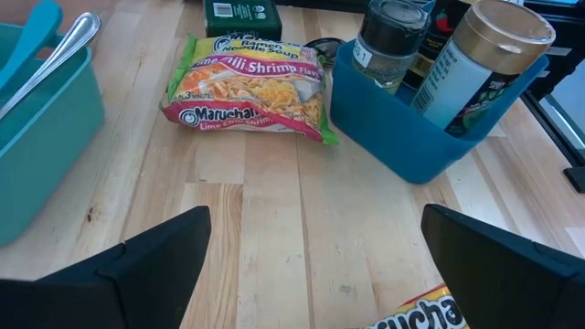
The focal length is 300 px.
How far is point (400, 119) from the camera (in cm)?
21.5
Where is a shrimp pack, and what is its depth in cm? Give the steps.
Pixel: (248, 87)
Opposite edges: (174, 76), (322, 92)
Size in pixels = √((322 - 174)² + (92 - 76)²) = 149 px
Actual size ≈ 13.2 cm
Distance = focal length · actual size / size in pixels = 300 · 13.2 / 149 = 26.6 cm
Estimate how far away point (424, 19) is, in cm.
19.8
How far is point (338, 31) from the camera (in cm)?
38.4
